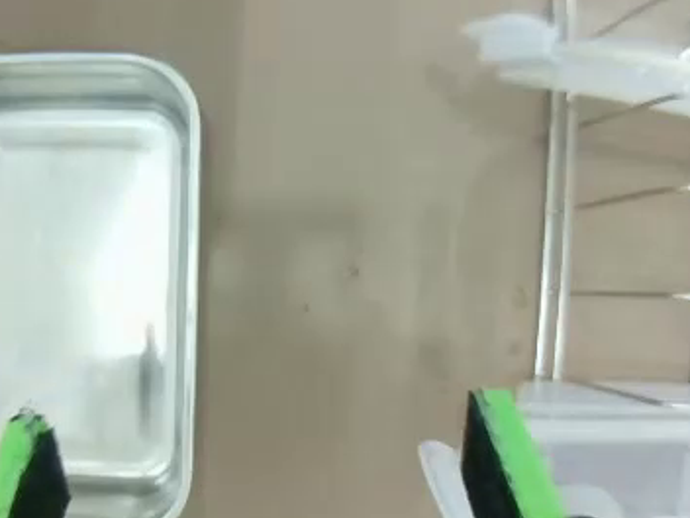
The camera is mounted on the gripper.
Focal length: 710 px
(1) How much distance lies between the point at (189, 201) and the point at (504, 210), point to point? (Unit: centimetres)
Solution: That's roughly 14.1 centimetres.
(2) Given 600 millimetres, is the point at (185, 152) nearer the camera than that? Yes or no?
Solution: yes
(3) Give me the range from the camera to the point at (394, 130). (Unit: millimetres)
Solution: 319 millimetres or so.
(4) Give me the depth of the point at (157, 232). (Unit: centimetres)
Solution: It's 30.3 centimetres away.
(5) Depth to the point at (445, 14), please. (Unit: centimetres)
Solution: That's 32.5 centimetres.
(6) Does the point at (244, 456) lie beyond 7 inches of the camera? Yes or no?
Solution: yes
